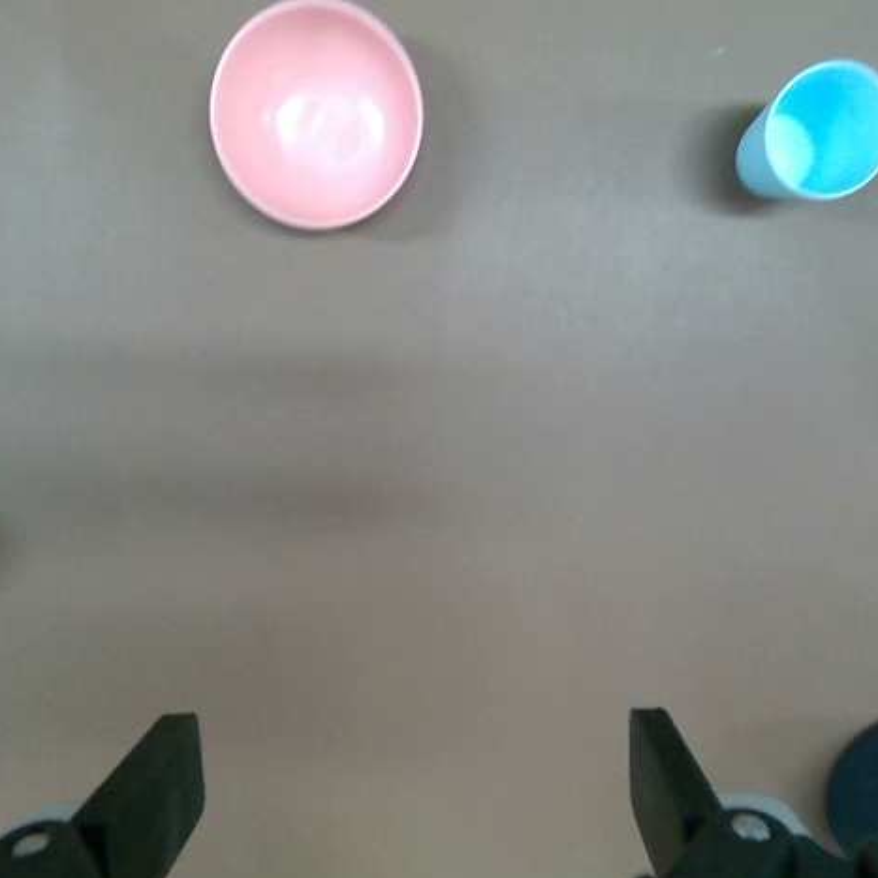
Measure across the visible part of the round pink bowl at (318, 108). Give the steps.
True size ≈ 13.5 cm
Edge pixels: (211, 114), (422, 114)
Size in the image = 422 - 211 = 211 px
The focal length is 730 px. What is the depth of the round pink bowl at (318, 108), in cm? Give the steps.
Distance from the camera = focal length · true size / size in the image = 730 · 13.5 / 211 = 46.7 cm
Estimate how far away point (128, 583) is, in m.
0.59
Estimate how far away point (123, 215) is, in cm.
52.7
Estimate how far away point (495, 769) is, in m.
0.62
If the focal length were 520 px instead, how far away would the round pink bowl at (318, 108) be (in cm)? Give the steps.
Distance from the camera = focal length · true size / size in the image = 520 · 13.5 / 211 = 33.3 cm
